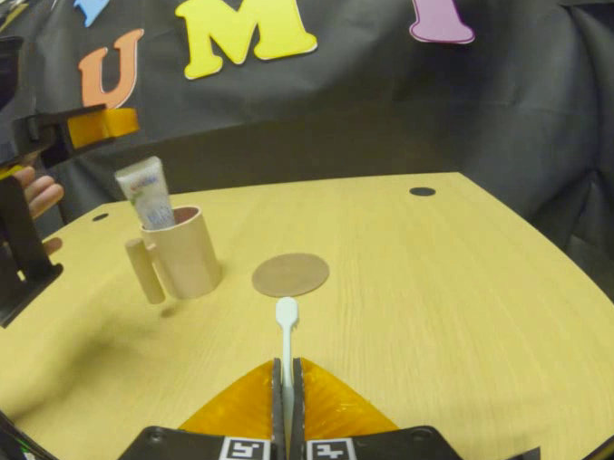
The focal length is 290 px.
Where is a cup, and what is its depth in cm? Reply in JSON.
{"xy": [170, 252], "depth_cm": 27.4}
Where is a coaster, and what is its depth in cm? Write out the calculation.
Location: (292, 274)
Endpoints: (252, 277), (329, 272)
Size in pixels = √((329 - 252)² + (277 - 272)²) = 77 px
True size ≈ 8.7 cm
Depth = focal length × true size / size in pixels = 290 × 8.7 / 77 = 32.8 cm
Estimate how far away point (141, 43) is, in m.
0.619
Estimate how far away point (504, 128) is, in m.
0.486
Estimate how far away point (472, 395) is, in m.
0.135
